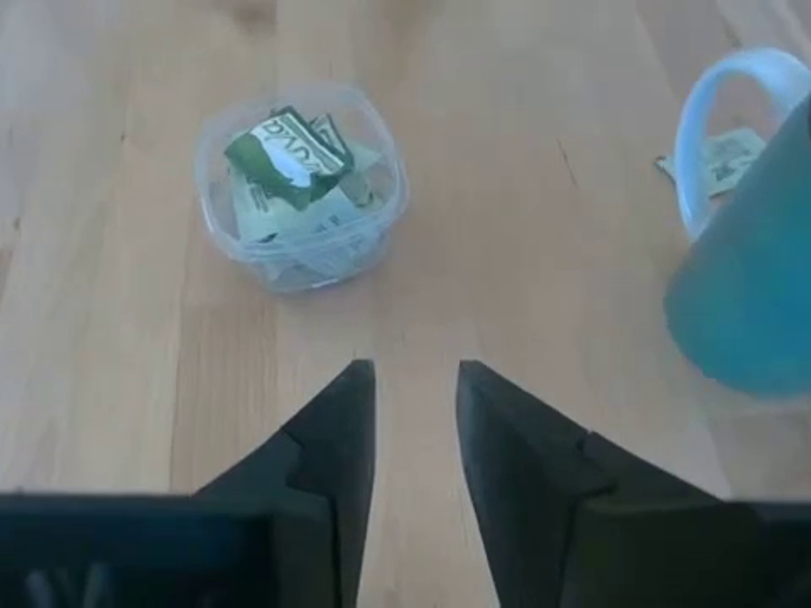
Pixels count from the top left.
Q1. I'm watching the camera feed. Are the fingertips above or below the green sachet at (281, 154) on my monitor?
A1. below

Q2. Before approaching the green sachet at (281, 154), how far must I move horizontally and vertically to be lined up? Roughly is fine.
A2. left by 47 millimetres, up by 33 millimetres

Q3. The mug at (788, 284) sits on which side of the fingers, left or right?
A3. right

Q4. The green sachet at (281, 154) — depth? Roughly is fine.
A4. 240 millimetres

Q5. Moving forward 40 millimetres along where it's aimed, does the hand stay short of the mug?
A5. yes

